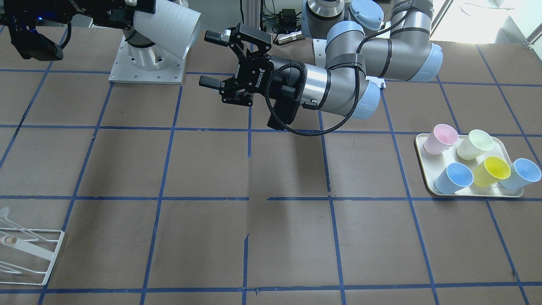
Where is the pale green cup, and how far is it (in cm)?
(478, 142), 93.1 cm
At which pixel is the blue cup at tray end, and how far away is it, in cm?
(524, 171), 87.9 cm
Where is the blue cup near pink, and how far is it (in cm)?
(456, 176), 87.4 cm
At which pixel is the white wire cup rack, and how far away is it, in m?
(25, 247), 0.652 m
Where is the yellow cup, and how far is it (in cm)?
(493, 169), 88.4 cm
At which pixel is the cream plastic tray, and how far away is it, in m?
(445, 173), 0.846 m
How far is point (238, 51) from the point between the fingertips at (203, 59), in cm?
6.9
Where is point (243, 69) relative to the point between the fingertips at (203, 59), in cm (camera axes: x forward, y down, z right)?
0.1, 1.6, 6.9
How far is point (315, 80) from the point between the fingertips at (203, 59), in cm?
19.7
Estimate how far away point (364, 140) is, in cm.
96.9
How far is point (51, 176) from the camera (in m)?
0.858
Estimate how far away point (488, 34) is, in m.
2.660
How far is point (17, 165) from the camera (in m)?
0.866
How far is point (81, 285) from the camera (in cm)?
71.8
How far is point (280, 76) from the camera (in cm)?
49.7
